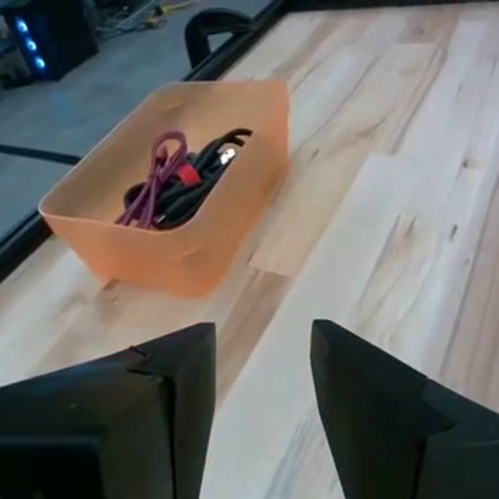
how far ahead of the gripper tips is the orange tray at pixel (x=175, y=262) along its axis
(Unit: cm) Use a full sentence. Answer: The fingertips would draw level with the orange tray at pixel (x=175, y=262) after a forward move of 18.3cm.
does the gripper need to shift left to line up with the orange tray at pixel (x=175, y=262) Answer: Yes
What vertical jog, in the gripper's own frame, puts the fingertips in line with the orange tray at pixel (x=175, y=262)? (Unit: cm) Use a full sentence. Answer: The up/down offset of the orange tray at pixel (x=175, y=262) from the tool axis, in the gripper's own frame, is 4.6cm down.
